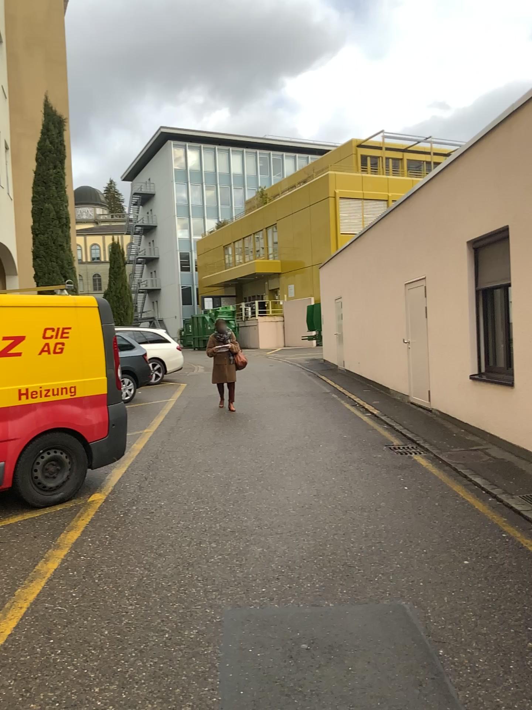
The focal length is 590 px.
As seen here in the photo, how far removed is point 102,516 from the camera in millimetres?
4809

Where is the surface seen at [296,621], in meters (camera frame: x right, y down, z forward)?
(0.16, 1.42, 3.05)

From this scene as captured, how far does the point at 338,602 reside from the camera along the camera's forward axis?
131 inches

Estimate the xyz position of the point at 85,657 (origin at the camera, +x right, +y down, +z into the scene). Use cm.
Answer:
(-86, 148, 281)

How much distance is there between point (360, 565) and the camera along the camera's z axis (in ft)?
12.4

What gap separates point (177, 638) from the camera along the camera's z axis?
116 inches

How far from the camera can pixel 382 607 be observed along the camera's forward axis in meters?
3.14

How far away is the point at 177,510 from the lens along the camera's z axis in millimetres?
4832

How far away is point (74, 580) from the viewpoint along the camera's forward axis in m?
3.66

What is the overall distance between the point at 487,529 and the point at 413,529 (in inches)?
20.9

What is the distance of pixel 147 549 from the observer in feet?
13.4

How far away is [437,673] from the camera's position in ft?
8.77

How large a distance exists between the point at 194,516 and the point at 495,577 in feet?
7.44

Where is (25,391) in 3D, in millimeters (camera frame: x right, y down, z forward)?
(-2038, 372, 4996)

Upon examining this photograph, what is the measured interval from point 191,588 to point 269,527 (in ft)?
3.50
